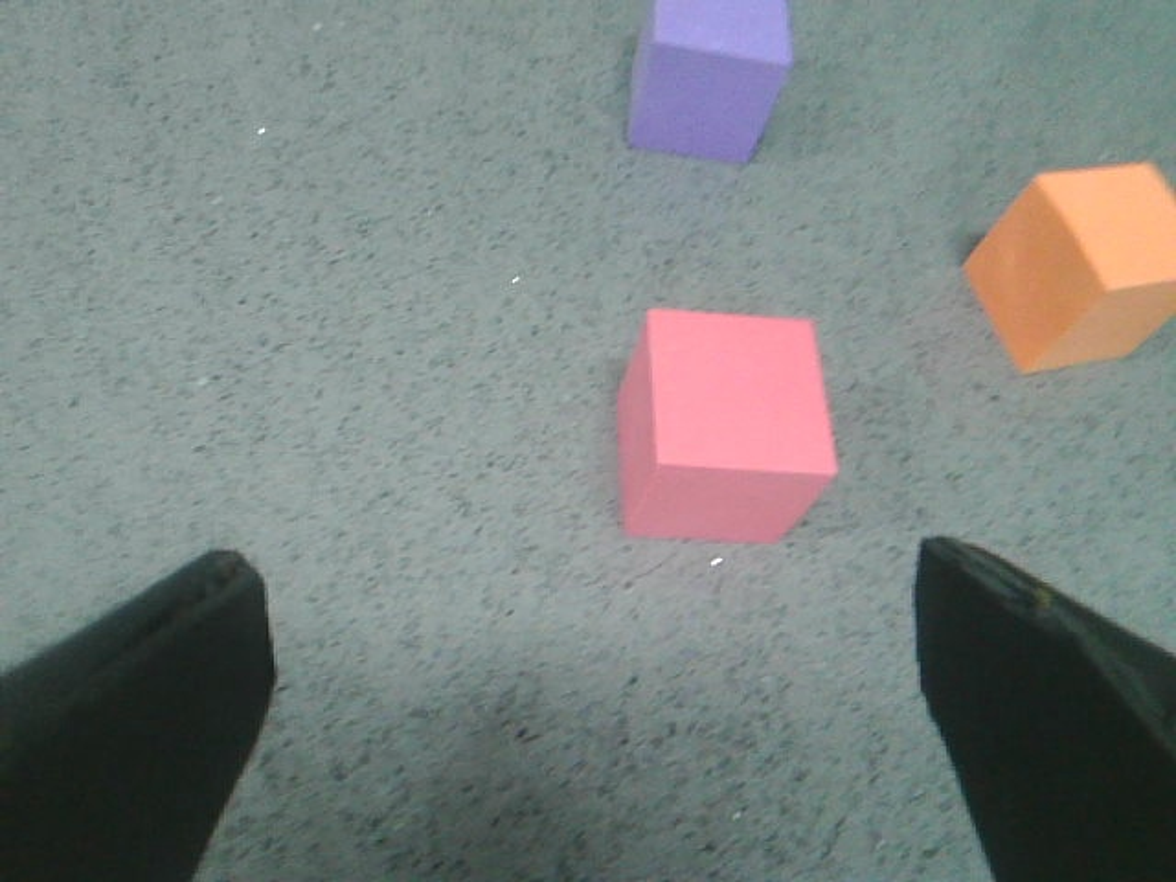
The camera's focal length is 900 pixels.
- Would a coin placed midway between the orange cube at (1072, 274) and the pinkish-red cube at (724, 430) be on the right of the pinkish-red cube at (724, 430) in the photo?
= yes
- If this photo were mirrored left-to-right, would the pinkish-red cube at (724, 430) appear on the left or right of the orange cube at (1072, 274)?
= right
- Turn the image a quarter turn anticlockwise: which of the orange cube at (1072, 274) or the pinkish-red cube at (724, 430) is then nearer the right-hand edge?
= the pinkish-red cube
